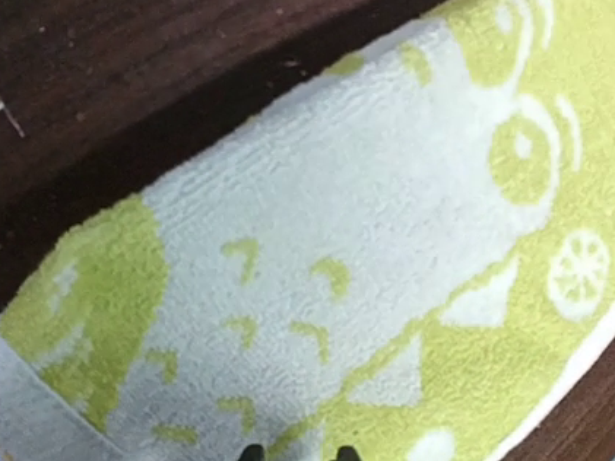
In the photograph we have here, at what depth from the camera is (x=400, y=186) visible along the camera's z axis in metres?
0.104

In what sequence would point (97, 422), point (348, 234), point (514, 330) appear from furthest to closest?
1. point (514, 330)
2. point (348, 234)
3. point (97, 422)

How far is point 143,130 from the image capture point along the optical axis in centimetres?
9.8

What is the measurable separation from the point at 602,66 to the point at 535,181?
0.047 meters

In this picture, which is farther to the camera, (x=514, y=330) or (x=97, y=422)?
(x=514, y=330)

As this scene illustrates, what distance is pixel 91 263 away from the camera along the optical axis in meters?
0.077

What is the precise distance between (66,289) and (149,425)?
0.031 m

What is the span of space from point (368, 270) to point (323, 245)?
0.042 ft

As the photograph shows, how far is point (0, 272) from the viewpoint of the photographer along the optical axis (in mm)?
90

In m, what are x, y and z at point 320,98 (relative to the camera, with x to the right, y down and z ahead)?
(0.003, -0.025, 0.092)

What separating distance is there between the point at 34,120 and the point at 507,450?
0.495 feet

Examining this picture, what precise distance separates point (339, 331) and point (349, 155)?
37 mm

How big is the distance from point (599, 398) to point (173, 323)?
183mm

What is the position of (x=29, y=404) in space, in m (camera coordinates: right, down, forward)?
(-0.047, 0.030, 0.072)

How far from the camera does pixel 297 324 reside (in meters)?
0.099

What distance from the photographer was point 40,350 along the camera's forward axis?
0.073m

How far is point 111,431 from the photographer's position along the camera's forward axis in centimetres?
8.2

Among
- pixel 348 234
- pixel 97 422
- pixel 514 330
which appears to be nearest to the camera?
pixel 97 422

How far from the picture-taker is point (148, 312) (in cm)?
8.4

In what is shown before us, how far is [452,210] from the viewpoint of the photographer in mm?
112

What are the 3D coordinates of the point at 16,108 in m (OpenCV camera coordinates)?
(-0.059, -0.025, 0.087)

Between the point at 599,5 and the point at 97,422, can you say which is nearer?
the point at 97,422
